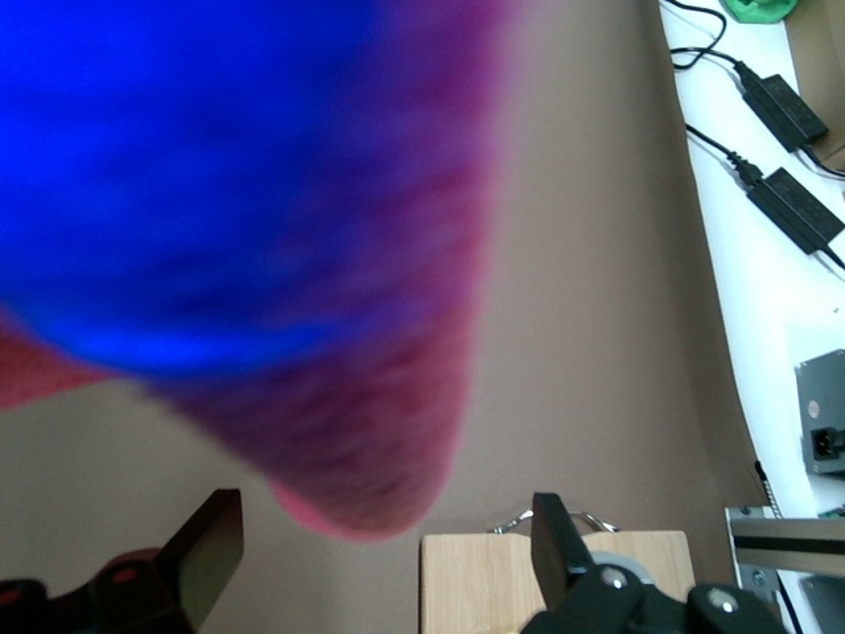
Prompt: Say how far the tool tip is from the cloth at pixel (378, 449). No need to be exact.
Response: Approx. 5 inches

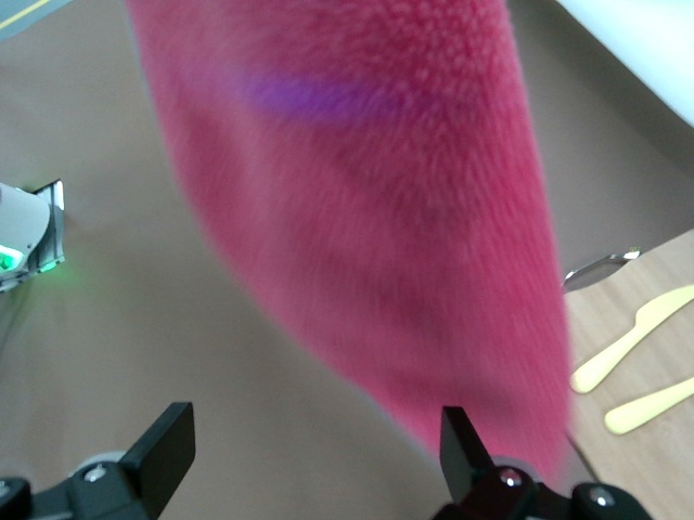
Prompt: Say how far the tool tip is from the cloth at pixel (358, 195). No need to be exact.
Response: Approx. 3 inches

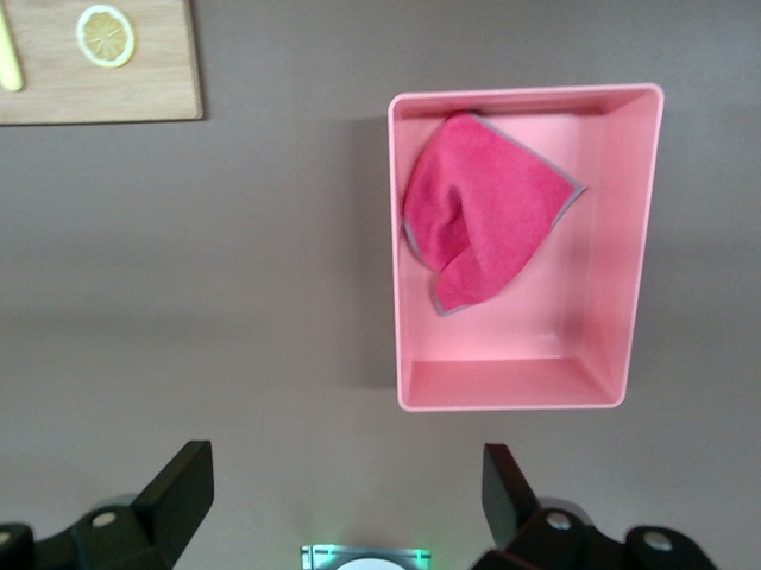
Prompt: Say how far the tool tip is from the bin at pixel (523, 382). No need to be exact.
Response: Approx. 16 inches

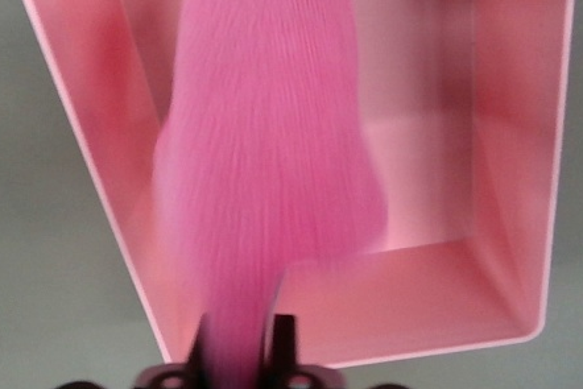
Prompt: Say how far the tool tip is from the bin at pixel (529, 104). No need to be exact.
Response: Approx. 8 inches

